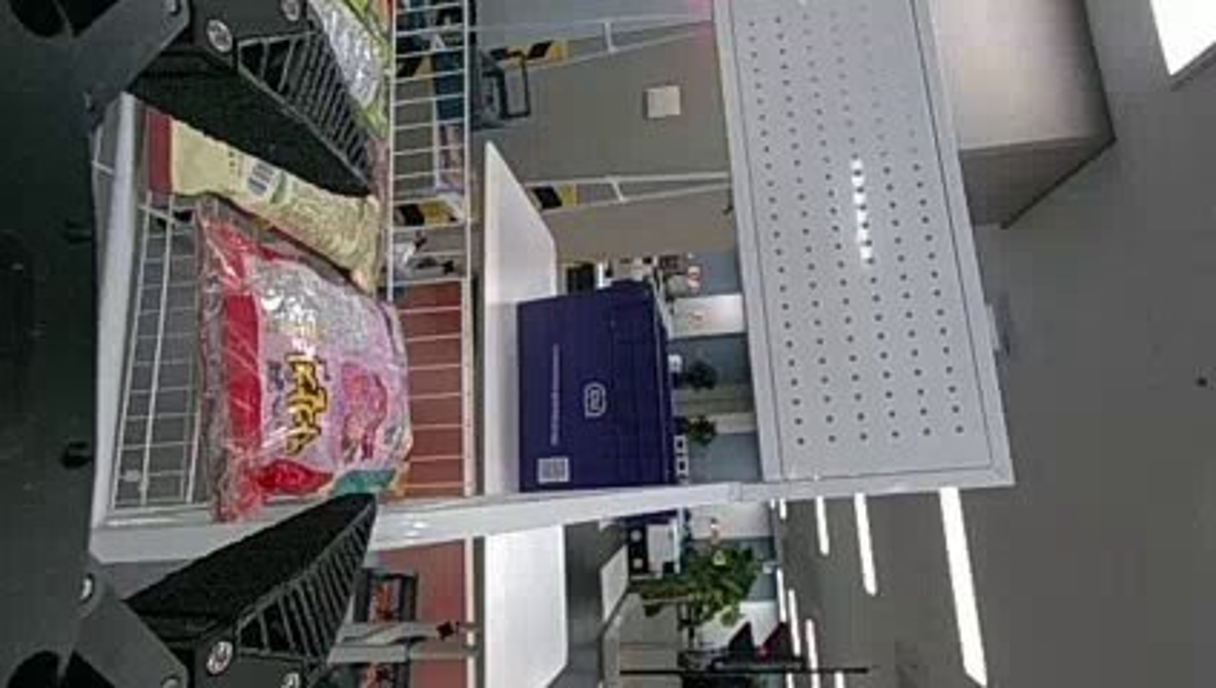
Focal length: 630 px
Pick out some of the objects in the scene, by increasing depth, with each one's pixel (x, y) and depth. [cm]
1. pink snack bag: [305, 379], 37.8 cm
2. beige snack bag: [345, 233], 46.8 cm
3. white perforated metal panel: [867, 313], 52.2 cm
4. white table: [526, 634], 131.6 cm
5. dark blue box: [595, 391], 137.0 cm

